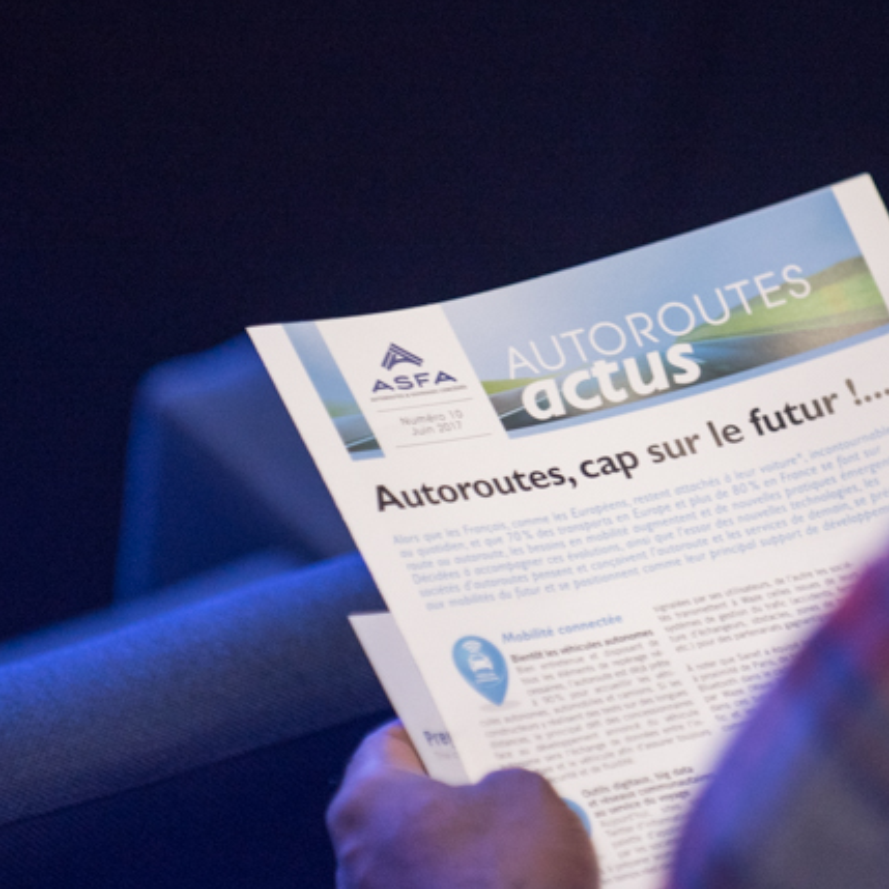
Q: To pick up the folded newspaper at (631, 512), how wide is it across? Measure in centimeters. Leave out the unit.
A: 21.0
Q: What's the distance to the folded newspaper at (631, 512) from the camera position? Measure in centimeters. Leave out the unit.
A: 82.7
